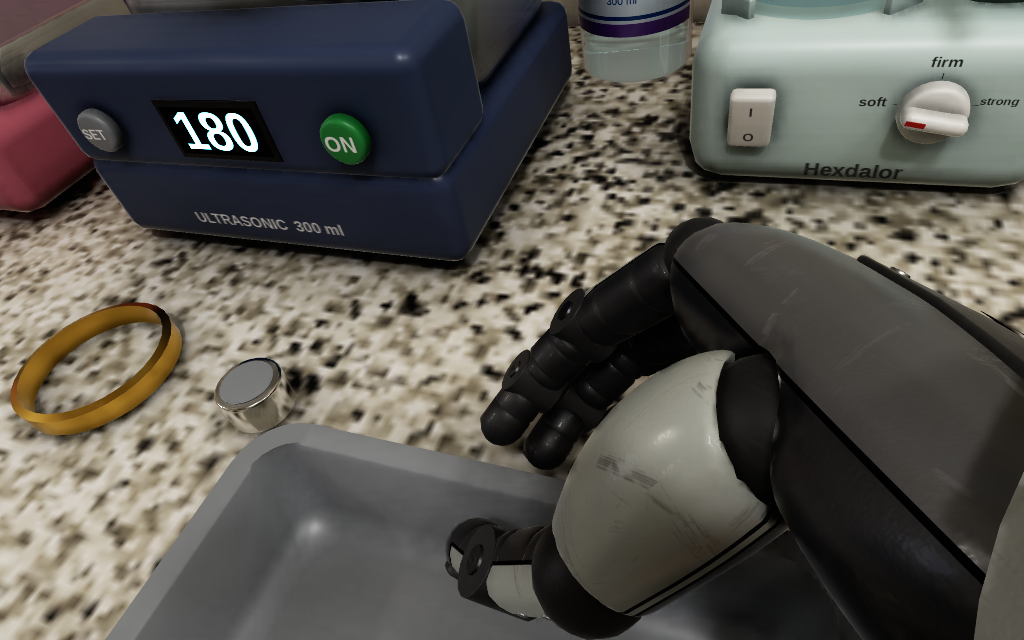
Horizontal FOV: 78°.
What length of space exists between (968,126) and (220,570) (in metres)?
0.279

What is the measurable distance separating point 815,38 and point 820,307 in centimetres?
19.5

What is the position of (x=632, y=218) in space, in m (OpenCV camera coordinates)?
(0.051, -0.043, 0.269)

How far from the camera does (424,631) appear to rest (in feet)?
0.527

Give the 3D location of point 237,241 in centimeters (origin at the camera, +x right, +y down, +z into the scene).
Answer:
(-13.4, -3.8, 30.6)

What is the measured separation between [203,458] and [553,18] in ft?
0.837

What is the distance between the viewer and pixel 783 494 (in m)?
0.066

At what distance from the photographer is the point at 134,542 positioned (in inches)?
7.74

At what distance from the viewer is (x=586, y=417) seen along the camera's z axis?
165 mm

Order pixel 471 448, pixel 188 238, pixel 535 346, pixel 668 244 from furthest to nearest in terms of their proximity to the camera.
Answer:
1. pixel 188 238
2. pixel 471 448
3. pixel 535 346
4. pixel 668 244

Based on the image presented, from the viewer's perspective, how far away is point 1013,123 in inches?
8.59

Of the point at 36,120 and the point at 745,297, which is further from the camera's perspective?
the point at 36,120

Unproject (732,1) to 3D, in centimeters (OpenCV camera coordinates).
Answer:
(8.4, -12.1, 24.0)

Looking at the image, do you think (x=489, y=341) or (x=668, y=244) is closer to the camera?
(x=668, y=244)

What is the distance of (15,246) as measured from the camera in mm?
338

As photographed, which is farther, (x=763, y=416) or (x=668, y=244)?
(x=668, y=244)

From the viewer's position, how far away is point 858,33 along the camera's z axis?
0.220m

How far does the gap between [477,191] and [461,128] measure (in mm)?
28

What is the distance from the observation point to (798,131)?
0.803 feet

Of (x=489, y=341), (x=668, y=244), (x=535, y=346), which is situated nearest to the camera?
(x=668, y=244)

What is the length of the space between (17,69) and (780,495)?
0.419 metres

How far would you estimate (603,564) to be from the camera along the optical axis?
8.5cm
